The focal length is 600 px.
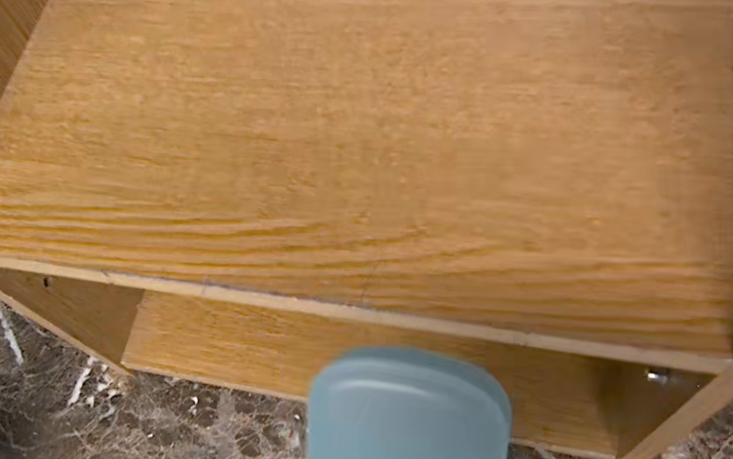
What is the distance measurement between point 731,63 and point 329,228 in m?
0.149

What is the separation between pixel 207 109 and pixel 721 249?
0.194 metres

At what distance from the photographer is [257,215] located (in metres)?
0.227

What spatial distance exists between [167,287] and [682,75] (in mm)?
200

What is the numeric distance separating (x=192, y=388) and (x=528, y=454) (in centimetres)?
21.5

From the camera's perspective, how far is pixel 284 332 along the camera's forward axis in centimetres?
36.8

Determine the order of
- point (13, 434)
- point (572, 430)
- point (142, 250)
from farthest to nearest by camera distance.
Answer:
point (13, 434) > point (572, 430) > point (142, 250)

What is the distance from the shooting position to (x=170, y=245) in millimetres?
227

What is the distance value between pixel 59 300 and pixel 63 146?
0.100 m

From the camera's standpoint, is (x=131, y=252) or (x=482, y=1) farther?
(x=482, y=1)

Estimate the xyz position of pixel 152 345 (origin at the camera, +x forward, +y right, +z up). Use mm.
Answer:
(378, -141, -72)

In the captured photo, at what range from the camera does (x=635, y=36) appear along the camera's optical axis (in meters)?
0.236

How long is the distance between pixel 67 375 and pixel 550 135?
356mm

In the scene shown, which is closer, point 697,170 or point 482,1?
point 697,170

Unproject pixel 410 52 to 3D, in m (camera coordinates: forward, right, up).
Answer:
(0.251, 0.017, 0.064)

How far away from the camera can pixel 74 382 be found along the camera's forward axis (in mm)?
402

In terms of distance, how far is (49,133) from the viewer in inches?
10.33

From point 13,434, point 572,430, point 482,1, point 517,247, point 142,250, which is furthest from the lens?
point 13,434

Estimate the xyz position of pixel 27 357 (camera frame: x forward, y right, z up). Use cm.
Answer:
(41.8, -24.9, -8.8)

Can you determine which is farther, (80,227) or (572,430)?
(572,430)

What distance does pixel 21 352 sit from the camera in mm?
420

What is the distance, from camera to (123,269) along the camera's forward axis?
225mm

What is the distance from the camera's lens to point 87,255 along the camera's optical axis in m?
0.231
